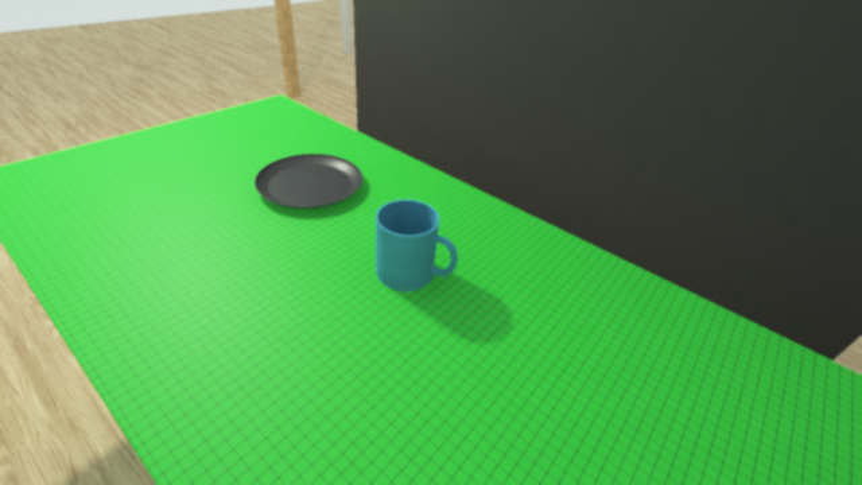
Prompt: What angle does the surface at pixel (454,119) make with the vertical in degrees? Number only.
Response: 0

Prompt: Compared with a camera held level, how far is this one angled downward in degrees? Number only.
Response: 39

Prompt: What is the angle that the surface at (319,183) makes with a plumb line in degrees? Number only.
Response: 90

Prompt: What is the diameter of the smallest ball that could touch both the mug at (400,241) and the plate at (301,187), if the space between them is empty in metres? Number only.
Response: 0.15

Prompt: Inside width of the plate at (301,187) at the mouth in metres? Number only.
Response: 0.19

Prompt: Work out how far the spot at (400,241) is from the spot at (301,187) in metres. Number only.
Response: 0.33

